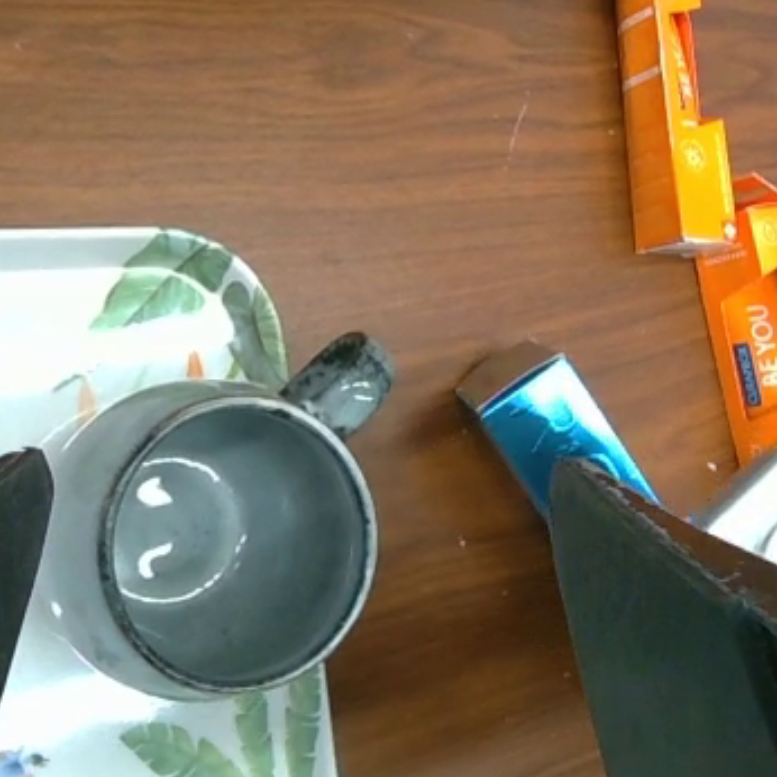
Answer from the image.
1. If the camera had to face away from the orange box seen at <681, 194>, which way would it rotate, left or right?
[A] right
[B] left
[B]
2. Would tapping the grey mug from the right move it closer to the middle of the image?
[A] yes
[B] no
[B]
